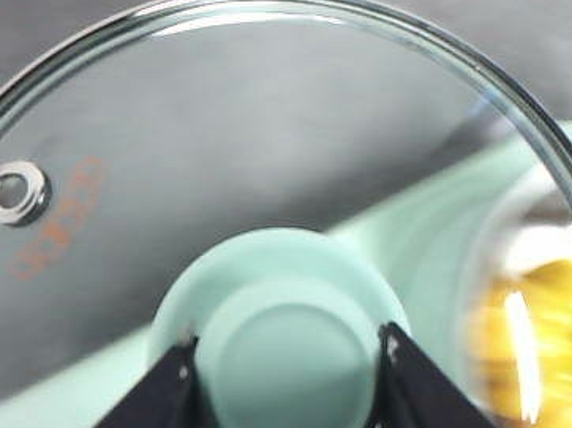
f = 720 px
Q1. ok so the lid at (255,277) and point (384,258), which one is further away from the camera in this shot
Options: the lid at (255,277) | point (384,258)
A1. point (384,258)

Q2. Out of point (161,420) and point (568,65), which is closer in?
Options: point (161,420) | point (568,65)
A2. point (161,420)

Q3. Of point (188,411) and point (13,401), which sits deeper in the scene?
Options: point (188,411) | point (13,401)
A3. point (13,401)

Q4. Please tell me the depth of point (242,3) as seen from the camera.
Options: 6.5 inches | 3.1 inches | 1.5 inches
A4. 6.5 inches

Q5. Distance of point (46,163) from the lens?
Options: 6.1 inches | 3.4 inches
A5. 6.1 inches

